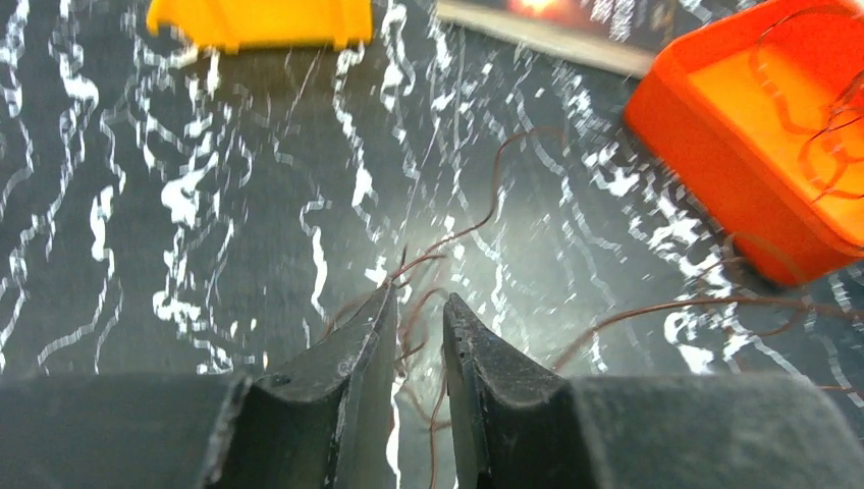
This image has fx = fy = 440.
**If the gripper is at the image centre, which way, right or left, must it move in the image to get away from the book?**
left

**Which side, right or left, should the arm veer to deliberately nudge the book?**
right

